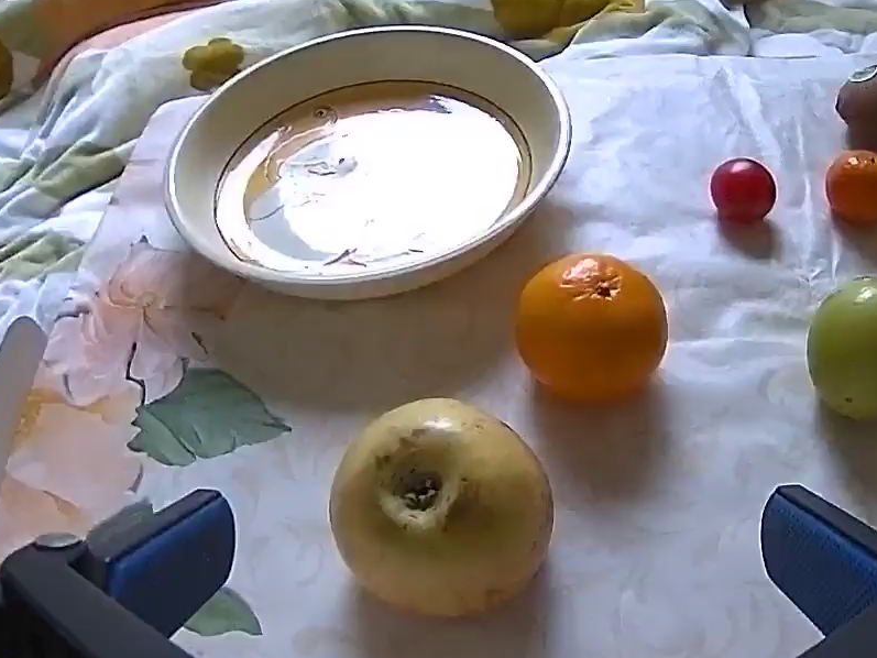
**From the camera's view, to catch the green apple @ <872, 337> before it topples sideways into the big orange @ <591, 321>, put the support on its left or right side?**
Left.

**In a copy of this image mirrored left-to-right, is the green apple to the right or left of the big orange @ <591, 321>?**
Left.

